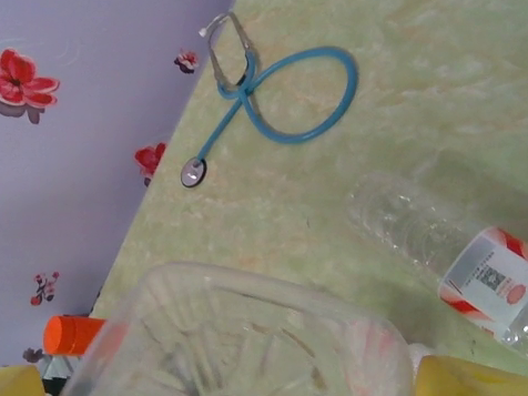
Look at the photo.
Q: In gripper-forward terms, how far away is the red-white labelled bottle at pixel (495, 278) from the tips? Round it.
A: ~0.16 m
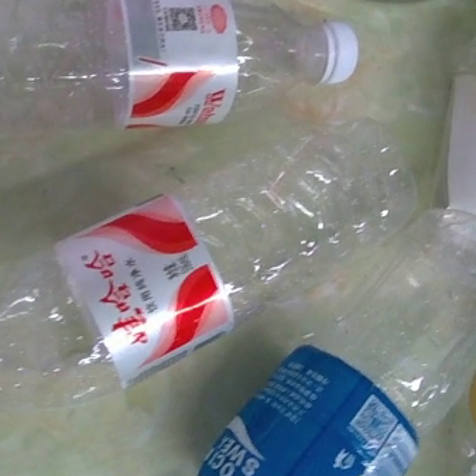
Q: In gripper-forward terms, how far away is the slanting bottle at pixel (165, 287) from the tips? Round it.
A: ~0.09 m
